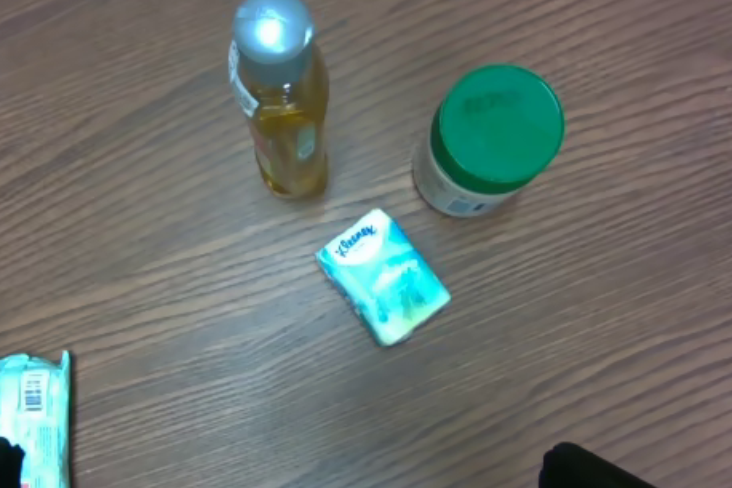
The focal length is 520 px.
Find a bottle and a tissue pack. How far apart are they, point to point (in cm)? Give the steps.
Bottle: pixel (280, 95), depth ~ 22.3 cm
Tissue pack: pixel (382, 277), depth ~ 32.0 cm
Difference across the image ~ 9.9 cm
Depth difference = 32.0 - 22.3 = 9.7 cm
Distance = sqrt(difference across the image**2 + depth difference**2) = sqrt(9.9**2 + 9.7**2) = 13.9 cm
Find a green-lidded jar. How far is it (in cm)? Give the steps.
Location: (491, 138)
Opposite edges: (445, 101), (527, 183)
Size in the image = sqrt((527 - 445)**2 + (183 - 101)**2) = 116 px
Actual size ~ 6.1 cm
Distance from the camera = focal length * actual size / size in the image = 520 * 6.1 / 116 = 27.3 cm
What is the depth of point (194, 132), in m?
0.37
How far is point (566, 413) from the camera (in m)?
0.33
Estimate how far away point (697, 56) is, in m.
0.35
